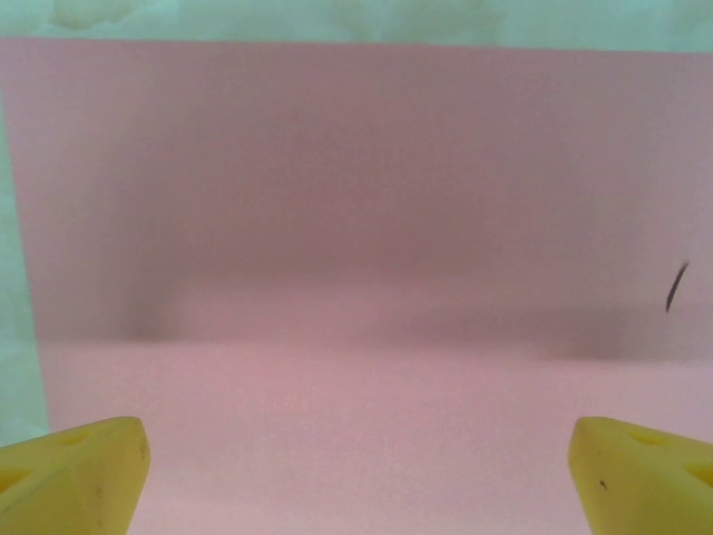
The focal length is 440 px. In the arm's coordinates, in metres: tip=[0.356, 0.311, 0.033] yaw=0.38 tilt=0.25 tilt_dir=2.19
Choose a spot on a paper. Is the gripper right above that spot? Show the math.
Paper: at (357, 279)
Spot straight below the gripper: (364, 386)
Offset right in the picture ~ -0.002 m
Offset up in the picture ~ 0.030 m
Picture right, in the arm's axes = (cos(yaw), sin(yaw)) = (cos(0.38), sin(0.38)) = (0.929, 0.371)
Picture up, in the arm's axes = (-sin(yaw), cos(yaw)) = (-0.371, 0.929)
Move = offset right * picture right + offset up * picture up = -0.002 * (0.929, 0.371) + 0.030 * (-0.371, 0.929) = (-0.013, 0.027) m
Goal = tip + move = (0.356, 0.311) + (-0.013, 0.027) = (0.343, 0.338) m
Distance to move = sqrt((-0.013)**2 + 0.027**2) = 0.030 m
Lined up (within 0.02 m)? 0.030 >= 0.02, so no
